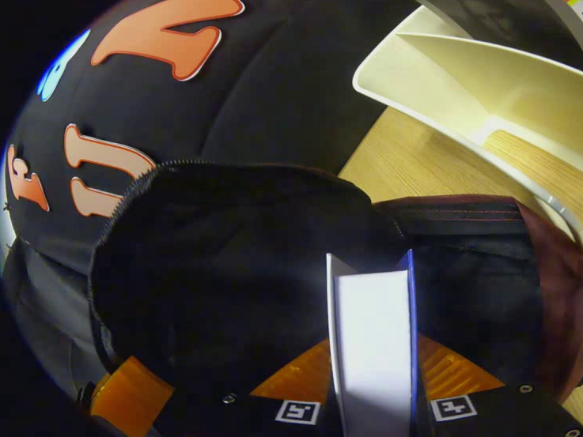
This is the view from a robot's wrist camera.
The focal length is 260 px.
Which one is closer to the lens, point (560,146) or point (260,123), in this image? Point (560,146).
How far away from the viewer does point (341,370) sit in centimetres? 8.8 cm.
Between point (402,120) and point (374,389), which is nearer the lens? Point (374,389).
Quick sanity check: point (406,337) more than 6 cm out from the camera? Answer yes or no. Yes.
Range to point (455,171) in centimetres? 28.4 cm.
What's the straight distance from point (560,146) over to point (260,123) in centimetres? 48.4 cm.
